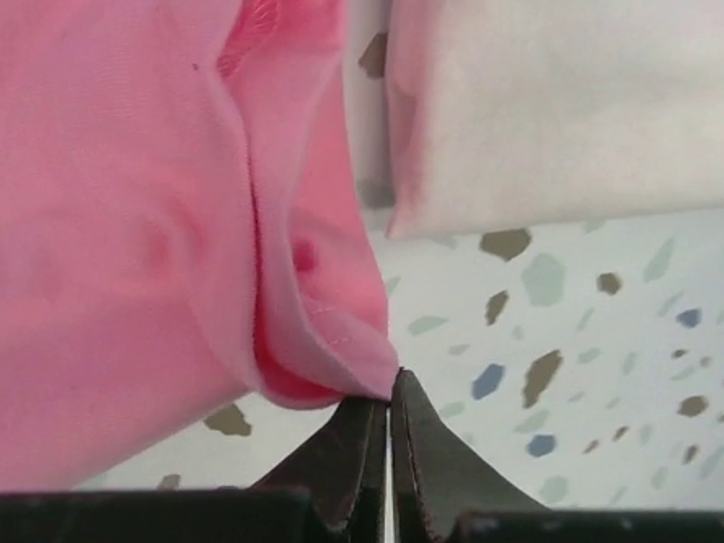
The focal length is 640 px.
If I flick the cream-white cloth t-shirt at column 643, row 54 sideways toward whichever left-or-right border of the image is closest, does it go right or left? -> Right
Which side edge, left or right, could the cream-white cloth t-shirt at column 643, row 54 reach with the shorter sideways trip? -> Right
